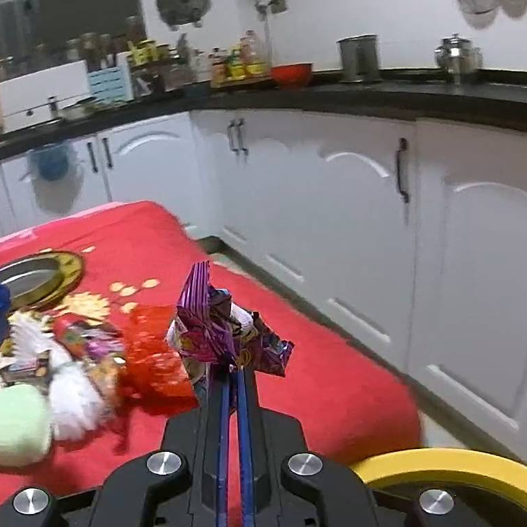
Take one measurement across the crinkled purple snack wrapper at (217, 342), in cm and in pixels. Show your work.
Actual size: about 2.1 cm
Edge pixels: (198, 362), (247, 312)
Apparent size = sqrt((247 - 198)^2 + (362 - 312)^2) = 70 px
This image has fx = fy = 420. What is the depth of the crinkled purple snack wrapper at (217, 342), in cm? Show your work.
Distance = focal length * actual size / apparent size = 420 * 2.1 / 70 = 12.6 cm
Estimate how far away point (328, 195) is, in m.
1.016
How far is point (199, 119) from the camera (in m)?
1.654
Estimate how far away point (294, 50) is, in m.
1.754
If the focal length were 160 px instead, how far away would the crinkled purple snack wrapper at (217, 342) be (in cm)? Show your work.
Distance = focal length * actual size / apparent size = 160 * 2.1 / 70 = 4.8 cm
